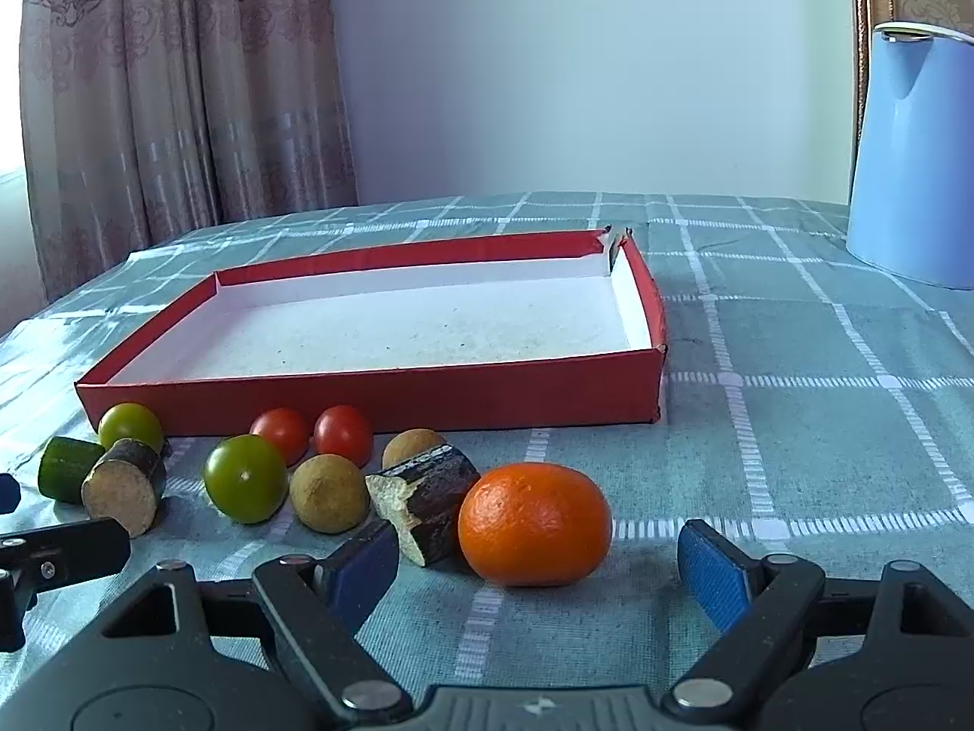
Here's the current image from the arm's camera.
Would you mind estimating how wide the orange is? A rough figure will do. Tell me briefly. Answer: Around 42 millimetres, I'd say.
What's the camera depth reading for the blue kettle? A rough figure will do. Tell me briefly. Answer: Close to 378 millimetres.
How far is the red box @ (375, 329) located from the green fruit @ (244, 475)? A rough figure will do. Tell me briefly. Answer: About 174 millimetres.
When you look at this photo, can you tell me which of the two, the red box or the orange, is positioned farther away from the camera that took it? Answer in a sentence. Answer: It's the red box.
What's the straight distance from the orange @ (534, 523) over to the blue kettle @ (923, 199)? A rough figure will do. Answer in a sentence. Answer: They're about 450 millimetres apart.
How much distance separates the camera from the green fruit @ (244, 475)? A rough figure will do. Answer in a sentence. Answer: The depth is 189 millimetres.
